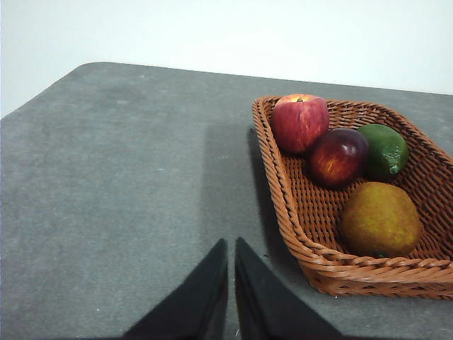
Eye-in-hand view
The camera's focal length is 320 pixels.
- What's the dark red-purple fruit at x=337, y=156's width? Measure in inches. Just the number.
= 2.7
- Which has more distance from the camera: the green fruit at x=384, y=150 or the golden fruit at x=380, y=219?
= green fruit
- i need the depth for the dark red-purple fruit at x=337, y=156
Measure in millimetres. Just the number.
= 324
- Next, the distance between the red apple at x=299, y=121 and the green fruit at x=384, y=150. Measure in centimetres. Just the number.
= 9.5
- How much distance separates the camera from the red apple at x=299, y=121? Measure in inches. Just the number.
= 14.4
